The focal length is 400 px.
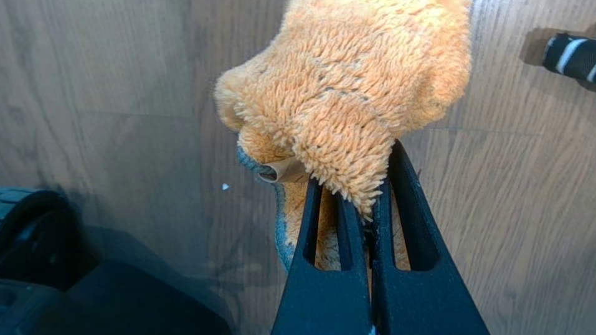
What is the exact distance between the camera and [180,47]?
0.398 metres

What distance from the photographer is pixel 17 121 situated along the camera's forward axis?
0.448m

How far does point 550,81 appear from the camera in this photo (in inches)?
14.91

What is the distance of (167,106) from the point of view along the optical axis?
424 millimetres

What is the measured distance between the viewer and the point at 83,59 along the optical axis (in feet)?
1.349

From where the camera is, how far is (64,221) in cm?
47.0

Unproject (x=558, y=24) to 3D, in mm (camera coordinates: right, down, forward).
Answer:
(244, -134, 354)

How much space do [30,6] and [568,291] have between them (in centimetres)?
68.3

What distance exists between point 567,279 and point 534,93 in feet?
0.848

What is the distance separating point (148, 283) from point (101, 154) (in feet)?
0.532

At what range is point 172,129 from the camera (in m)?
0.435

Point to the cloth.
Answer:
(361, 58)

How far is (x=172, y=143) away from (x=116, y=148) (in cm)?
6.3

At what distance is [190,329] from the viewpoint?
1.542 feet

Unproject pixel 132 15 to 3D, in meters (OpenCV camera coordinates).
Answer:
(-0.157, -0.145, 0.389)
